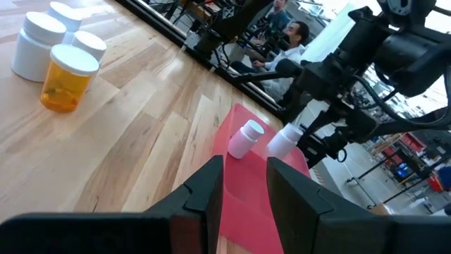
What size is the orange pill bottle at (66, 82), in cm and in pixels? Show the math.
Physical span ≈ 7.8 cm
Edge pixels: (57, 111), (78, 48)
Span in the image = √((78 - 57)² + (111 - 48)²) = 66 px
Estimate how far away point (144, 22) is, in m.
0.672
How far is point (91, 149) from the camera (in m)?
0.262
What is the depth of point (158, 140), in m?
0.346
